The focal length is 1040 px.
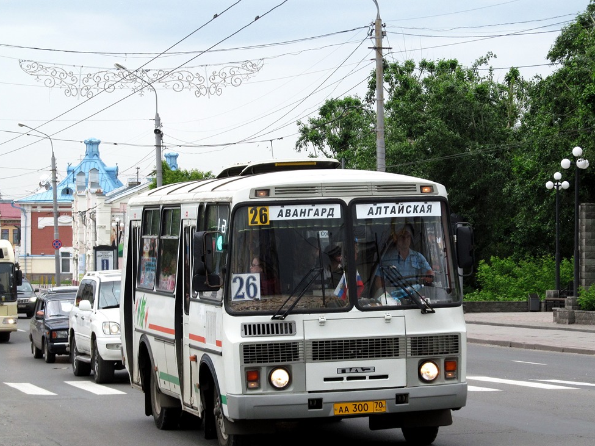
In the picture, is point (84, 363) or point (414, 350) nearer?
point (414, 350)

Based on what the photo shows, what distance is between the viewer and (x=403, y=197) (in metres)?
9.66

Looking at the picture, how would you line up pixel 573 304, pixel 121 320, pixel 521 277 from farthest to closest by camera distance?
pixel 521 277 → pixel 573 304 → pixel 121 320

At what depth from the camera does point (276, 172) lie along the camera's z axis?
1004 cm

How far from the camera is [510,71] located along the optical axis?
2552 inches

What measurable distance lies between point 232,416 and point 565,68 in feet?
130

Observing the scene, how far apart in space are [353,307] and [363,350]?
0.39m

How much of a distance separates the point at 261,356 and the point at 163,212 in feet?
10.8

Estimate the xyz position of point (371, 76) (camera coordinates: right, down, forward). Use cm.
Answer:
(460, -906, 6425)

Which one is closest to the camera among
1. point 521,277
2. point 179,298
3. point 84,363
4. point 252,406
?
point 252,406

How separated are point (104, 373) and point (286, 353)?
1030 centimetres

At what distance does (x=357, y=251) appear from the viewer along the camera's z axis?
30.8 ft

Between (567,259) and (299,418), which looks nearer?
(299,418)

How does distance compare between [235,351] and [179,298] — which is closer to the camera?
[235,351]

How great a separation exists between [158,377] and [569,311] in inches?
876

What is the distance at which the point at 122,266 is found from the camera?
13524 millimetres

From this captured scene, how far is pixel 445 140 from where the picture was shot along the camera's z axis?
53.7 metres

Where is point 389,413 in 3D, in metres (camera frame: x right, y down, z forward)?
(0.83, 1.72, 9.36)

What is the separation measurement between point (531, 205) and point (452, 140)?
658 centimetres

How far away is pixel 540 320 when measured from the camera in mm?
34865

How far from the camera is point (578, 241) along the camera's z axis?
35.4 m

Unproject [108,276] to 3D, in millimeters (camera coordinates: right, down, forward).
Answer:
(-3620, 1016, 19981)

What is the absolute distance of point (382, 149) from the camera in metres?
31.8
